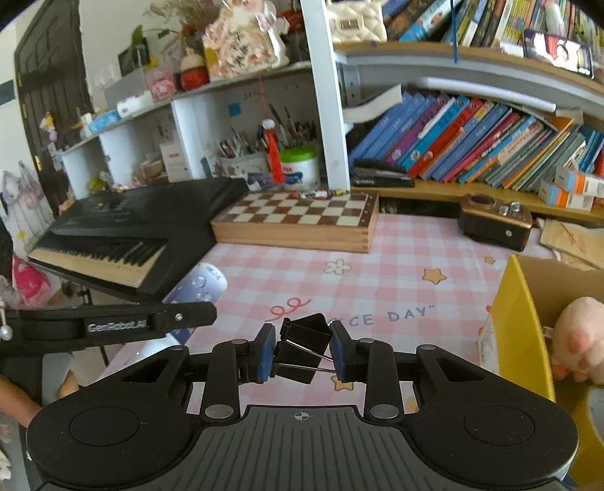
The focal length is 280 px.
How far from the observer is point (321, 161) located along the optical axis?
652mm

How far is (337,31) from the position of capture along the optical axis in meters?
0.371

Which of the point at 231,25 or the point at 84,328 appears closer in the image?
the point at 84,328

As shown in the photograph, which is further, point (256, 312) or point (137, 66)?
point (137, 66)

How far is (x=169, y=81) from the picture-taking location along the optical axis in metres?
0.567

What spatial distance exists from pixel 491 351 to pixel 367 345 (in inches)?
7.68

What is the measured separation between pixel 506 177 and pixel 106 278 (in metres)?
0.859

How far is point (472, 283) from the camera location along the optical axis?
0.339 meters

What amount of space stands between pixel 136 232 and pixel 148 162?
0.422 metres

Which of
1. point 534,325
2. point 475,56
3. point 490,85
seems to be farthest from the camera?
point 490,85

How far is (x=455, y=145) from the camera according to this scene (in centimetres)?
48.2

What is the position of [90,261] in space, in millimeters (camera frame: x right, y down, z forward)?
(-512, -1, 535)

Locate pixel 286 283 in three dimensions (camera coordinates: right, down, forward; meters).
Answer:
(-0.024, 0.031, 0.396)

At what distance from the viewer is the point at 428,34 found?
369 millimetres

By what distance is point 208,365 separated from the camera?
0.280 feet

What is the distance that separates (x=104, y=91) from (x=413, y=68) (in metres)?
1.166

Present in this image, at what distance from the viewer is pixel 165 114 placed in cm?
87.1

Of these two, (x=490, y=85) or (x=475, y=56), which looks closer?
(x=475, y=56)

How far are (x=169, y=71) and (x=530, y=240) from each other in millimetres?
914

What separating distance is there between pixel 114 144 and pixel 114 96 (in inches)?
10.06

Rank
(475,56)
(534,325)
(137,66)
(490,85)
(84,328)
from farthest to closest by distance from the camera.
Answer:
1. (137,66)
2. (490,85)
3. (475,56)
4. (534,325)
5. (84,328)

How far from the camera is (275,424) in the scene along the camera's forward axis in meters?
0.051

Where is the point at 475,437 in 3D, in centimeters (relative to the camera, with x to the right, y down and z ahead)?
(3.5, 3.6, 4.1)
